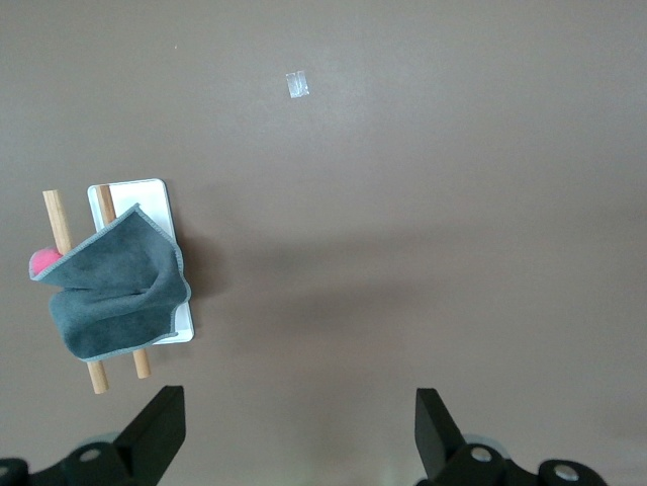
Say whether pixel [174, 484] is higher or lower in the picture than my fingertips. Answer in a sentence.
In the picture, pixel [174, 484] appears lower than the fingertips.
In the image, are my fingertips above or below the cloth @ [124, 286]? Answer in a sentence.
In the image, the fingertips are below the cloth @ [124, 286].
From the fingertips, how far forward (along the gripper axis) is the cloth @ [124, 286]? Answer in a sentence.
The fingertips would draw level with the cloth @ [124, 286] after a forward move of 26.6 cm.
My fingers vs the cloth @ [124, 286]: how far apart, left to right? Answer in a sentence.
Centering the tool tip on the cloth @ [124, 286] calls for a sideways translation of 21.3 cm to the left.
